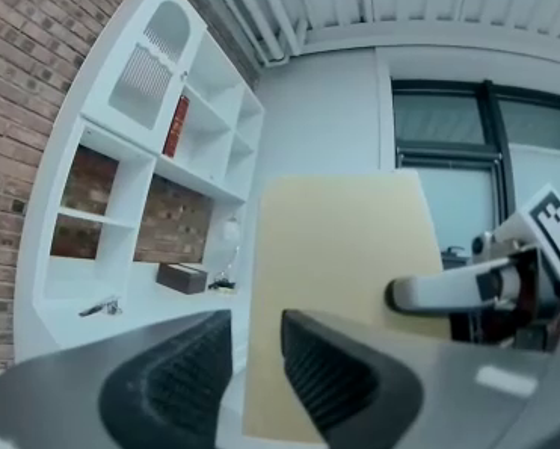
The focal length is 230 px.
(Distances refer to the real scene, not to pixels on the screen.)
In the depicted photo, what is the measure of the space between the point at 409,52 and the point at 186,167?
1.938m

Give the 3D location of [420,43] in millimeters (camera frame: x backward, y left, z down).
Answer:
(-1335, -1152, -1374)

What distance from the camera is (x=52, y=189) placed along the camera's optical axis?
39.8cm

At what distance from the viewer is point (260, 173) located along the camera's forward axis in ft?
5.372

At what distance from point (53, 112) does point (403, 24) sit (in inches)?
95.22

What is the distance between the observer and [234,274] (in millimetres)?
1252

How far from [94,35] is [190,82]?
54.4 cm

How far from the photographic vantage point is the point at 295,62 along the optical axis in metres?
1.749

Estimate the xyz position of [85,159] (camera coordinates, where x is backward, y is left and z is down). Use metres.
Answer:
(-0.681, 0.759, -0.240)

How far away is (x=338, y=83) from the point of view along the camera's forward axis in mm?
1599

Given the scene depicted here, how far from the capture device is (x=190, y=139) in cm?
114.4

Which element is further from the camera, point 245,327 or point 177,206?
point 177,206

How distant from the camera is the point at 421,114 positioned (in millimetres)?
1697

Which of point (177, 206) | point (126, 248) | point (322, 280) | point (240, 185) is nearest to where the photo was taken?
point (322, 280)

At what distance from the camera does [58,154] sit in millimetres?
422

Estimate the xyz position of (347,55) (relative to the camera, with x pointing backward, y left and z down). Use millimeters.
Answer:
(-1622, -620, -1426)

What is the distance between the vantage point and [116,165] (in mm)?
818

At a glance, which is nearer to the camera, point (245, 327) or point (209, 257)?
point (245, 327)

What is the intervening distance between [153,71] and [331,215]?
0.797 meters

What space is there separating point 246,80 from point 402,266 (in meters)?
1.959

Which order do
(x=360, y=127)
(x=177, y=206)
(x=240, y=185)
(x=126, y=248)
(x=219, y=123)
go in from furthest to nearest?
(x=360, y=127), (x=240, y=185), (x=177, y=206), (x=219, y=123), (x=126, y=248)

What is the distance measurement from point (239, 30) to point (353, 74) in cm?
99.3

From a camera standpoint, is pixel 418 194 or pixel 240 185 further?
pixel 240 185
